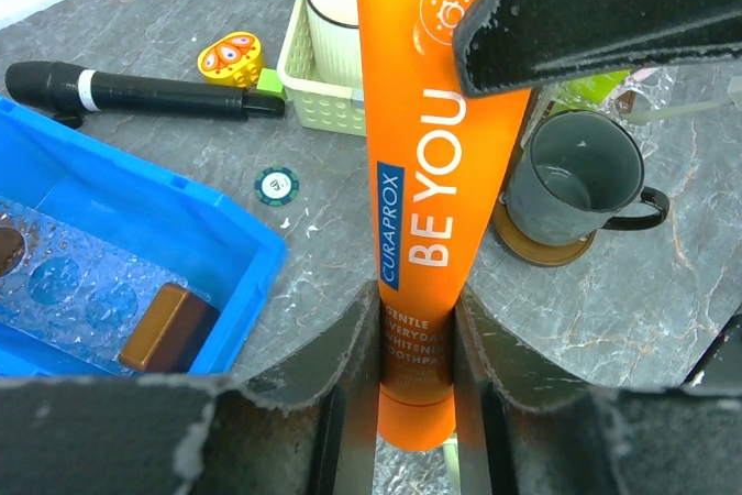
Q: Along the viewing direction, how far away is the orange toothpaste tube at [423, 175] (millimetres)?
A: 104 millimetres from the camera.
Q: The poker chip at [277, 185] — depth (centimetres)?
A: Its depth is about 44.3 centimetres.
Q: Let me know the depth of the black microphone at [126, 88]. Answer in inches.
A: It's about 16.8 inches away.
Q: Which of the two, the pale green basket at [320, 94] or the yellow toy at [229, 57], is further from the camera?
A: Farther: the yellow toy
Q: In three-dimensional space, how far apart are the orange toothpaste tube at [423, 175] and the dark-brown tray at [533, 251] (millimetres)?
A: Roughly 333 millimetres.
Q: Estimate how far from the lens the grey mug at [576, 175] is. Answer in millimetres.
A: Close to 438 millimetres.
